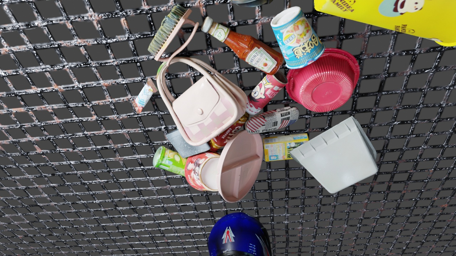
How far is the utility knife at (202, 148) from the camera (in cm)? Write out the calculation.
Opposite edges: (178, 139), (228, 140)
Actual size across the view ≈ 15.8 cm
Apparent size = √((228 - 178)² + (140 - 139)²) = 50 px
Focal length ≈ 330 px
Distance from the camera = focal length × actual size / apparent size = 330 × 15.8 / 50 = 104.3 cm
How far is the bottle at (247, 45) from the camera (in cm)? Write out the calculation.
Opposite edges: (203, 22), (281, 66)
Actual size across the view ≈ 20.9 cm
Apparent size = √((281 - 203)² + (66 - 22)²) = 90 px
Distance from the camera = focal length × actual size / apparent size = 330 × 20.9 / 90 = 76.6 cm
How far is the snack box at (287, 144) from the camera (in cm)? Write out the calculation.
Opposite edges: (263, 145), (308, 140)
Actual size across the view ≈ 14.3 cm
Apparent size = √((308 - 263)² + (145 - 140)²) = 45 px
Distance from the camera = focal length × actual size / apparent size = 330 × 14.3 / 45 = 104.9 cm
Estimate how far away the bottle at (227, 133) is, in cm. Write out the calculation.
Opposite edges: (210, 148), (248, 119)
Actual size across the view ≈ 14.2 cm
Apparent size = √((248 - 210)² + (148 - 119)²) = 48 px
Distance from the camera = focal length × actual size / apparent size = 330 × 14.2 / 48 = 97.6 cm
